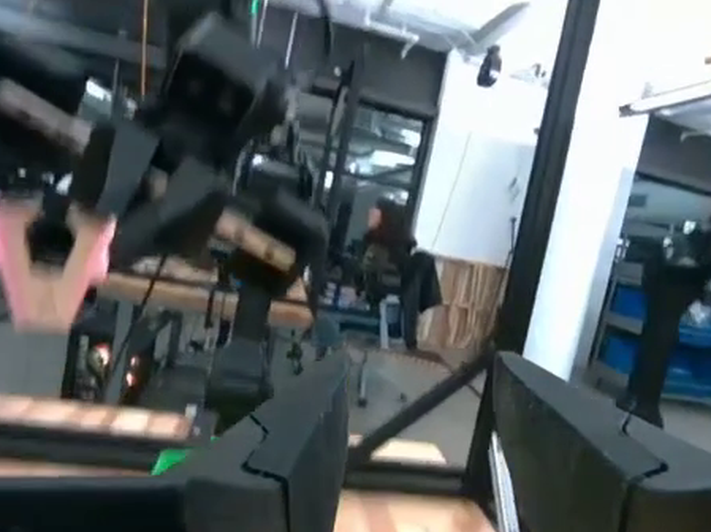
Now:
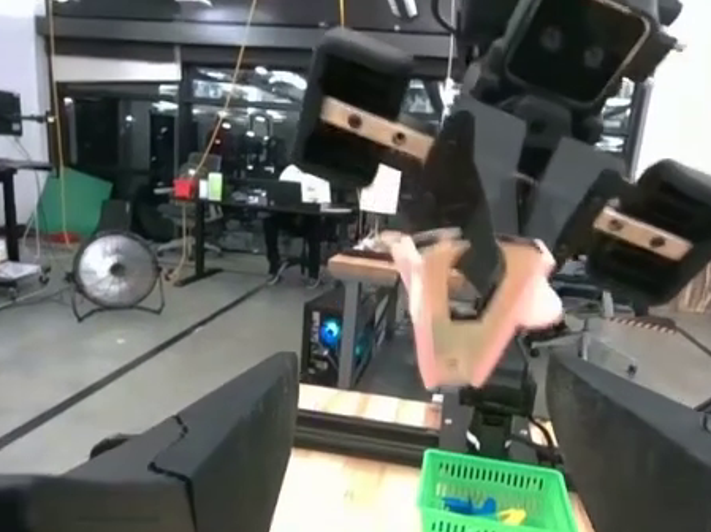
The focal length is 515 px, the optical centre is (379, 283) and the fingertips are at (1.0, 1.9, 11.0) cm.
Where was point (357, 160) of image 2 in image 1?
[40, 149]
